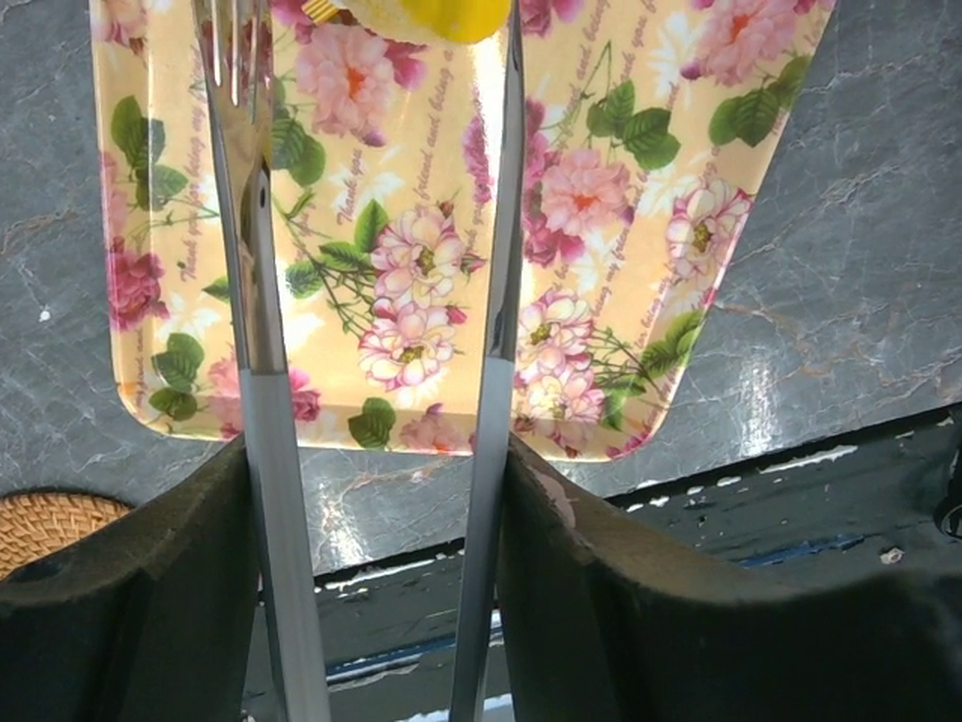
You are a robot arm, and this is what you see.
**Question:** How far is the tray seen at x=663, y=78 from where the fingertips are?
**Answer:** 15.8 cm

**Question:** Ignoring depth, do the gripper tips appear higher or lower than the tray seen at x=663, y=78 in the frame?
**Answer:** lower

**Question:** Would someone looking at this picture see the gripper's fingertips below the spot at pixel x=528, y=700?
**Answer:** no

